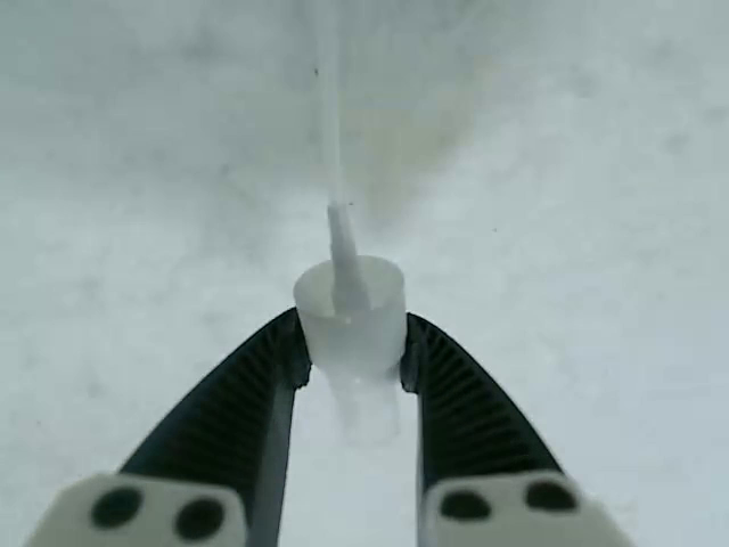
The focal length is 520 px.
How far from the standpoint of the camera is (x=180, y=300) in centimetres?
15.9

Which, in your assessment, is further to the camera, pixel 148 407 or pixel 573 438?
pixel 573 438

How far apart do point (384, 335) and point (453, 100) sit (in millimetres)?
72

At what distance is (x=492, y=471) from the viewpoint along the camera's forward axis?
8.5 centimetres

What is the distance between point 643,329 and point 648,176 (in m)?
0.08

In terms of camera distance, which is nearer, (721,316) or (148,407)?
(148,407)

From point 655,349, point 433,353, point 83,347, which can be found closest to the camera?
point 433,353

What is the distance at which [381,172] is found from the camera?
0.15 meters

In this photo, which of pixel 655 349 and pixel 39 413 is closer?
pixel 39 413

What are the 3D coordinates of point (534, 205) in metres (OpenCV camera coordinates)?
(0.060, -0.021, 0.176)

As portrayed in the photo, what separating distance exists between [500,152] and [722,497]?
37.4cm

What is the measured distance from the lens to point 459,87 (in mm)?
146

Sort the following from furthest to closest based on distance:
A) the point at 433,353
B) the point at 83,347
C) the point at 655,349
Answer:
the point at 655,349
the point at 83,347
the point at 433,353

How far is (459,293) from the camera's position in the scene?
0.19 metres

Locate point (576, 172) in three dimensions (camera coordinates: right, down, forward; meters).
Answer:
(0.073, -0.031, 0.174)

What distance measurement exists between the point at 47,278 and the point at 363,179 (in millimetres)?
93

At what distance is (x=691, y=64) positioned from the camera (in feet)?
0.54

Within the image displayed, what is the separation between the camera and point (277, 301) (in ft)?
0.56

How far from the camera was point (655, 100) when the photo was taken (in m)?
0.17

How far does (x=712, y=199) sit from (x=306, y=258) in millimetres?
158

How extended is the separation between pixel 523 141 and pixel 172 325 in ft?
0.41

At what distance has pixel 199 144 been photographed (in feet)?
0.45

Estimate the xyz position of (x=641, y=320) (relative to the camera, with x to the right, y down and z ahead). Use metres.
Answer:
(0.124, 0.024, 0.227)
